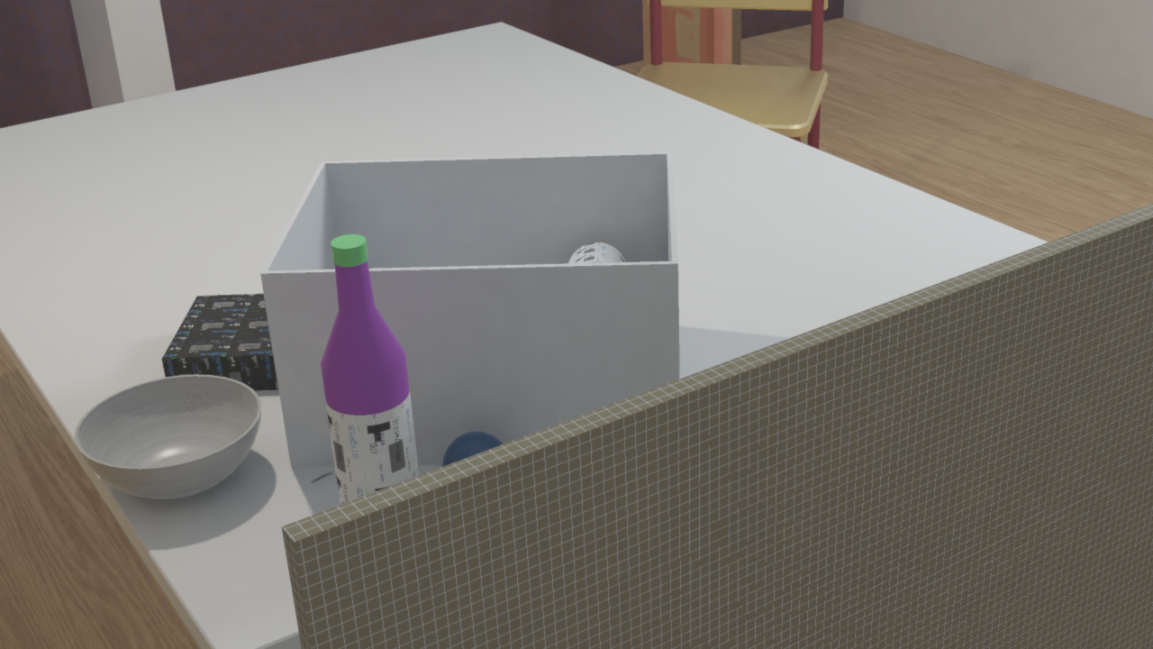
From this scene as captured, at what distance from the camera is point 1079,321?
1.252 meters

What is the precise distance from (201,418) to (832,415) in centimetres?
72.7

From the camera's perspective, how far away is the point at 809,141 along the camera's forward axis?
3457 millimetres

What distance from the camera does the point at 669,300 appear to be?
54.58 inches

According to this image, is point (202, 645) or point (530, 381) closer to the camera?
point (202, 645)

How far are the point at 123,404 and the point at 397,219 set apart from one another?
1.229 ft

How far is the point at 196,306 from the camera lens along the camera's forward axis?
1735mm

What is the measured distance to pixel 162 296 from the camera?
1.871m

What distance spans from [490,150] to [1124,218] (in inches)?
48.27

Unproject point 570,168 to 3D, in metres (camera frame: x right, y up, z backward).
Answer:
(-0.007, 0.177, -1.642)

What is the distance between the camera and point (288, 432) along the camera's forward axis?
147.0cm

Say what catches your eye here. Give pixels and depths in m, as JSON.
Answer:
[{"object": "bottle", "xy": [365, 384], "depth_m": 1.267}]

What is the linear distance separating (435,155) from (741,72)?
50.99 inches

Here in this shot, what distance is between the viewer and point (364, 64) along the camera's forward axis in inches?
108.30

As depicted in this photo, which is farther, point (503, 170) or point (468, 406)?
point (503, 170)

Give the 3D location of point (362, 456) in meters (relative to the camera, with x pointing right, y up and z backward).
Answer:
(-0.192, -0.118, -1.300)

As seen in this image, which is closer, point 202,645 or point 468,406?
point 202,645

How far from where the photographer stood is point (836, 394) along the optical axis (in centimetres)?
111.0
